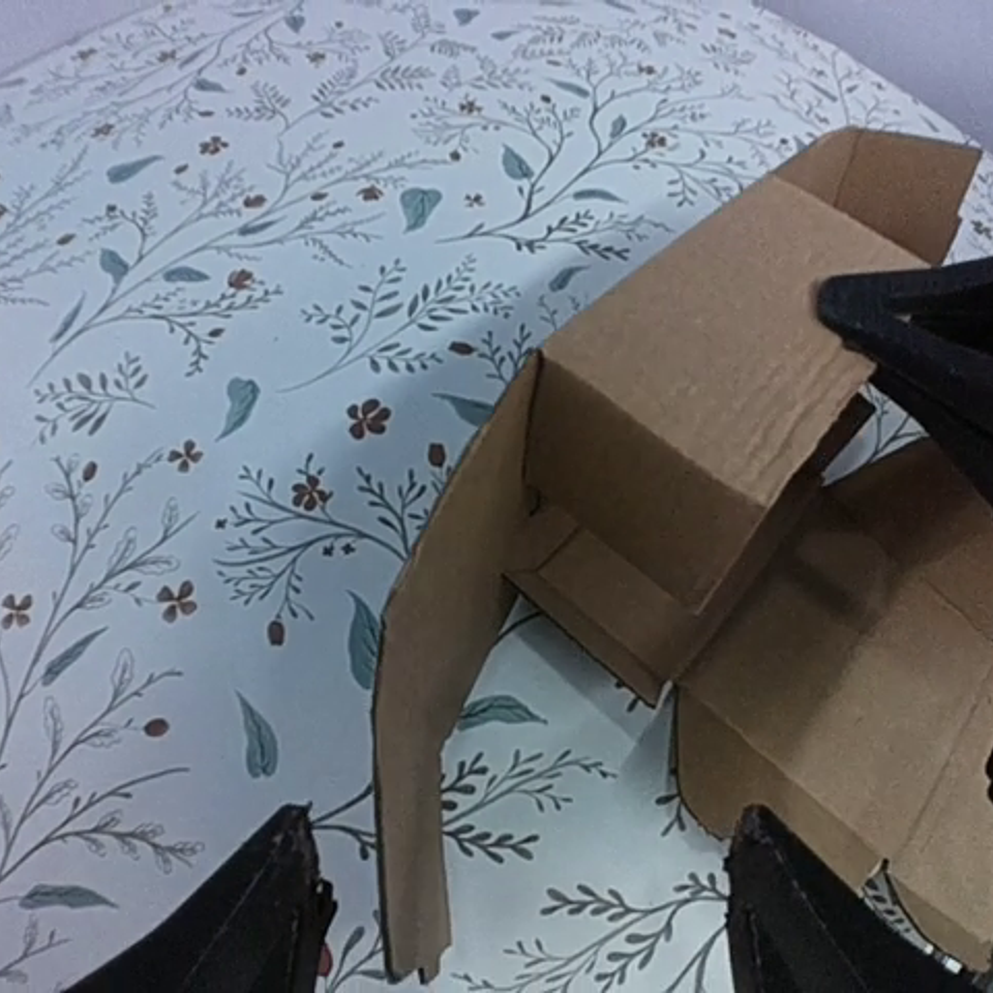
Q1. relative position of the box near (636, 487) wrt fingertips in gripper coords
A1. right: 2.4 centimetres; up: 2.4 centimetres; forward: 7.3 centimetres

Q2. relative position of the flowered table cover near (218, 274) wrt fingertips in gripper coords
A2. left: 13.2 centimetres; up: 5.4 centimetres; forward: 22.7 centimetres

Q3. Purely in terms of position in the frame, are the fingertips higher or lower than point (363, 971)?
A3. higher

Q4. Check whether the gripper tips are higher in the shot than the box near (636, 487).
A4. no

